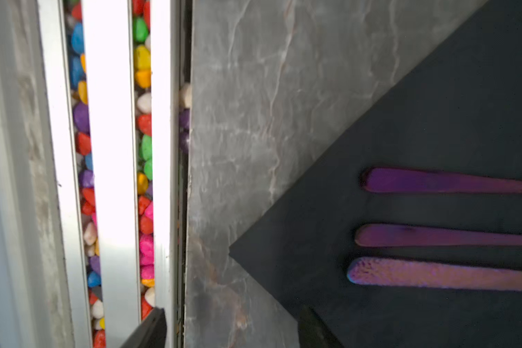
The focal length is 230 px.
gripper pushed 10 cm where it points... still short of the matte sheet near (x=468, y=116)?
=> no
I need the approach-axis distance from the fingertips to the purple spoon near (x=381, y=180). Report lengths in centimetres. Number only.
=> 3.4
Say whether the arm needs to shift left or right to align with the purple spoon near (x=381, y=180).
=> right
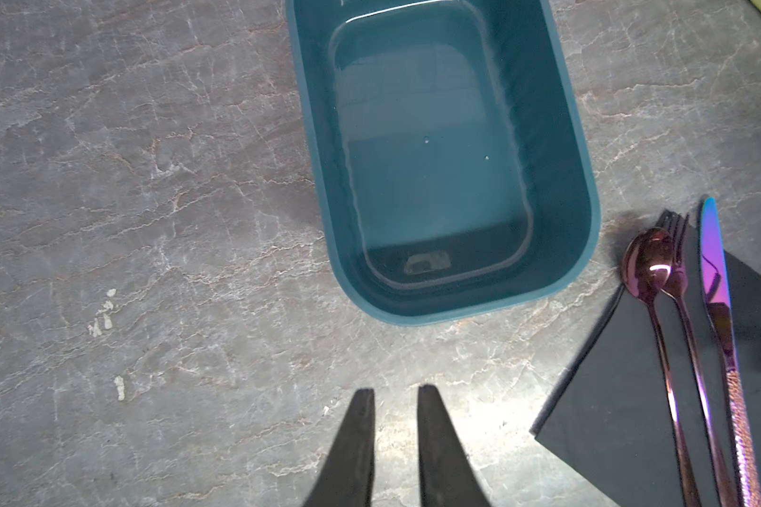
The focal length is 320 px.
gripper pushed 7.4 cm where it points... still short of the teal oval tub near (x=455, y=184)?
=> yes
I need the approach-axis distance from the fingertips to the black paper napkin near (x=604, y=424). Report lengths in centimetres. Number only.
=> 8.8
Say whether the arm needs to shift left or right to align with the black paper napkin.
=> right
